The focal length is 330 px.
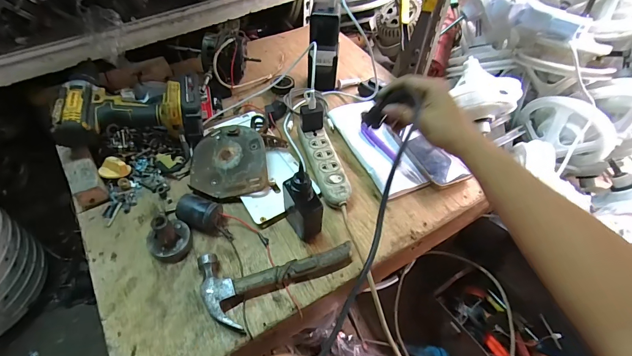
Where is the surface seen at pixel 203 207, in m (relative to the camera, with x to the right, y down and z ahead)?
(-0.160, 0.042, 0.472)

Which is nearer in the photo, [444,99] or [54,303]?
[444,99]

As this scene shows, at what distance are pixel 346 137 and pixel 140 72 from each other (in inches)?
16.51

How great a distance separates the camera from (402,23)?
74.9 cm

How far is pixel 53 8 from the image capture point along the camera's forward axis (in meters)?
0.59

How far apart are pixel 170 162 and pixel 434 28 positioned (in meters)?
0.55

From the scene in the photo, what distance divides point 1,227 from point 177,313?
0.47 m

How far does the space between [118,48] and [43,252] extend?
503 millimetres

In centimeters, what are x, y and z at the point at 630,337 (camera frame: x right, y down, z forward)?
(24.7, 12.5, 26.8)

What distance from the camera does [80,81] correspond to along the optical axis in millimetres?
544

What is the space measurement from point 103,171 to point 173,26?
14.57 inches

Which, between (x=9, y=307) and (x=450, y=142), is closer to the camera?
(x=450, y=142)

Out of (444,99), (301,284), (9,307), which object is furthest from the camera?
(9,307)

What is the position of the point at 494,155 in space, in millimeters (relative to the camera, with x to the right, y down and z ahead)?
(195, -25, 372)

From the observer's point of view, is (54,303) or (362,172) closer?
(362,172)

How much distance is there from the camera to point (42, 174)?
2.488 feet

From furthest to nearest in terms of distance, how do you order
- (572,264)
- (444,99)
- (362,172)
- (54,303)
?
(54,303) → (362,172) → (444,99) → (572,264)

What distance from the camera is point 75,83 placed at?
541mm

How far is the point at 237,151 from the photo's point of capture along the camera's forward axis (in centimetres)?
54.7

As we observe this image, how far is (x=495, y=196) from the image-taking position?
0.37 meters

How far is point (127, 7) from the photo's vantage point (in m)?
0.64

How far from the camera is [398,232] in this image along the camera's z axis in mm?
504

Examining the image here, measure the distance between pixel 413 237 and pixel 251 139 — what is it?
0.982 feet
